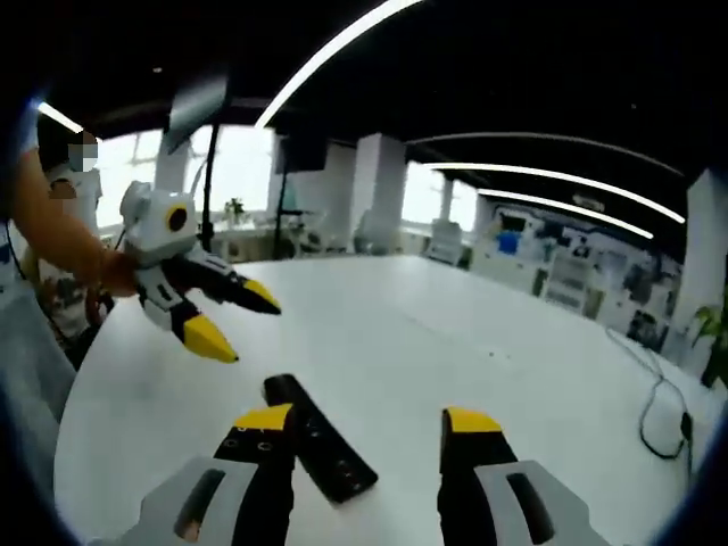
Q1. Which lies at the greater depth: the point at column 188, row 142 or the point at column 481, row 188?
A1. the point at column 481, row 188

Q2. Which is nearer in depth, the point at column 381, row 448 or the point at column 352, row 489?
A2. the point at column 352, row 489

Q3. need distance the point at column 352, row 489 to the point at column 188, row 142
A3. about 173.0 in

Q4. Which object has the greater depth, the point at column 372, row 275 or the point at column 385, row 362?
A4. the point at column 372, row 275

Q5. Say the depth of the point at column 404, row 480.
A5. about 5.9 in

